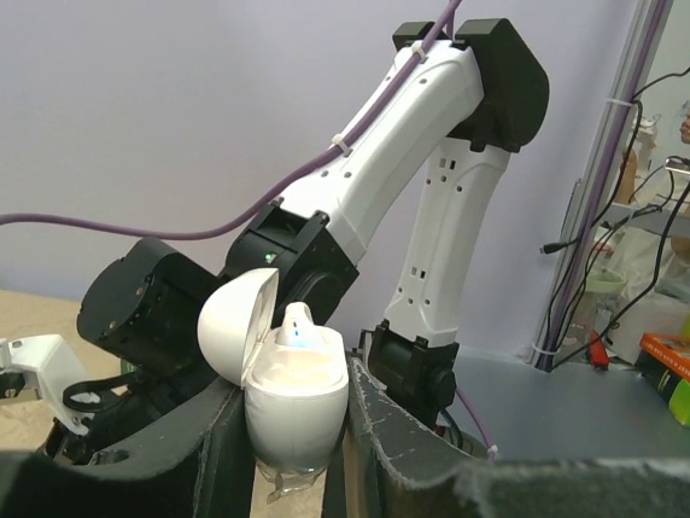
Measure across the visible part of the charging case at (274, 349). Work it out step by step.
Physical span ≈ 4.9 cm
Endpoints: (236, 279), (331, 455)
Span in pixels = √((331 − 236)² + (455 − 279)²) = 200 px
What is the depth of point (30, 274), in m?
0.844
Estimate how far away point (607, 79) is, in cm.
65.3
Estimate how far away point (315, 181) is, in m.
0.335
